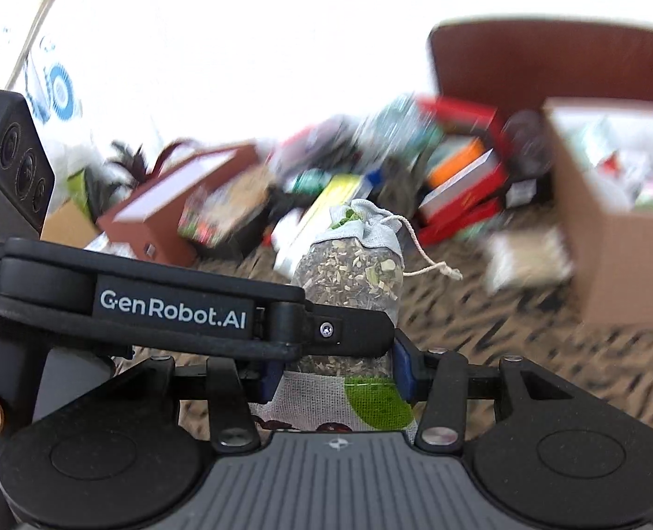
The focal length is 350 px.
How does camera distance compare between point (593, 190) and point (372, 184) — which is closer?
point (593, 190)

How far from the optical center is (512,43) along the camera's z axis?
14.03 inches

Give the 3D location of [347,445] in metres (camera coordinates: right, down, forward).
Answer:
(0.004, 0.033, 0.057)

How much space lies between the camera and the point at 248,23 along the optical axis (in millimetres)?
507

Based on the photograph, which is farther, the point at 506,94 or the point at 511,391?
the point at 506,94

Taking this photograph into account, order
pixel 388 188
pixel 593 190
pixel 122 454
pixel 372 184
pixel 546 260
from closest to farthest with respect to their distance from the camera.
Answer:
pixel 122 454 < pixel 593 190 < pixel 546 260 < pixel 388 188 < pixel 372 184

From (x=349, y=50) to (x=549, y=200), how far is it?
38.0 centimetres

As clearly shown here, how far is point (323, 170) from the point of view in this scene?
0.478 metres

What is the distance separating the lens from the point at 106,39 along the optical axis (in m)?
0.637

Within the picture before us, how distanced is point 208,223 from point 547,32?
54.9 cm

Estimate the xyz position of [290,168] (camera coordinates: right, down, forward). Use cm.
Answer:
(-5.6, -14.9, 52.3)

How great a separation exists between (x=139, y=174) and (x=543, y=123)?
2.510 ft

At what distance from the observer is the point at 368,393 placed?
0.114 meters

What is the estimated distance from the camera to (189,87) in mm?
644

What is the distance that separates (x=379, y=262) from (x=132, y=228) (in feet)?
1.577

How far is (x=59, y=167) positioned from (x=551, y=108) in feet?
4.043

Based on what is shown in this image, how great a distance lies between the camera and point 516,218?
1.244ft

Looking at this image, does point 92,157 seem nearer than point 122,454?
No

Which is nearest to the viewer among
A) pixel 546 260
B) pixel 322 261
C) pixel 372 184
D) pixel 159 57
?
pixel 322 261

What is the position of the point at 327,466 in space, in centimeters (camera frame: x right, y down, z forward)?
(0.0, 3.4, 5.2)

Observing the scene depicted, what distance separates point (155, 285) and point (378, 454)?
5.3 centimetres

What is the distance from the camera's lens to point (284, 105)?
0.590 m

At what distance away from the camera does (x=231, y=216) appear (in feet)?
1.588
